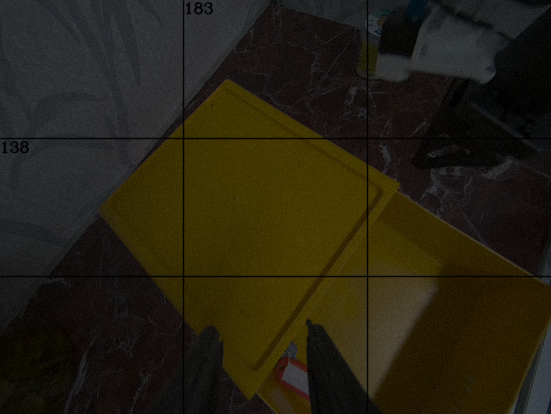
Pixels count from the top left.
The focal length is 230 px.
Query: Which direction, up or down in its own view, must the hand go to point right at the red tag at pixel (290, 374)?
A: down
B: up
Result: A
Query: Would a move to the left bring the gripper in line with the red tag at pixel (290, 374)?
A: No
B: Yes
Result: A
